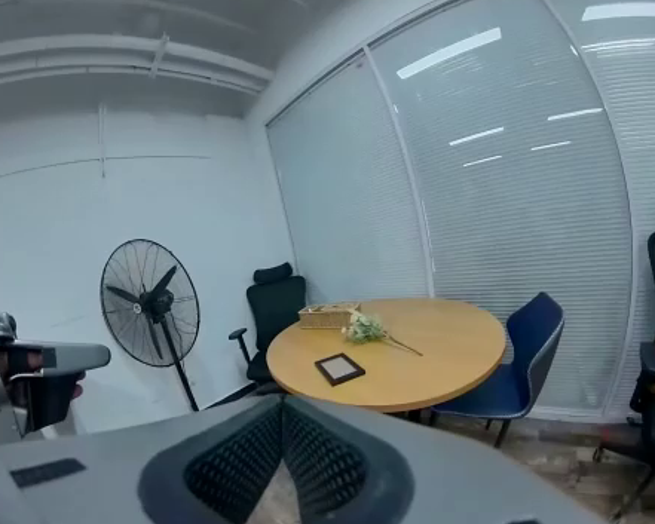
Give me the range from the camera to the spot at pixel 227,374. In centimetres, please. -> 156 centimetres
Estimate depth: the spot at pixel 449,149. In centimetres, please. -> 108 centimetres
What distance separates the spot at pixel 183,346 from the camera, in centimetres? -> 107 centimetres
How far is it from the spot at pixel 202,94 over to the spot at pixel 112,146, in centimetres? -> 102 centimetres
